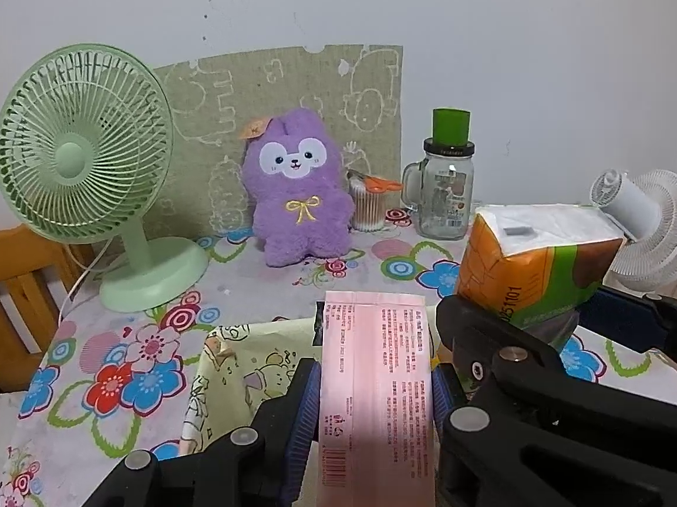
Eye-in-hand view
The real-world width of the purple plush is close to one hundred twenty-three millimetres.
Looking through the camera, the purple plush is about four hundred forty-four millimetres away.
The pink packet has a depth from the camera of one hundred four millimetres.
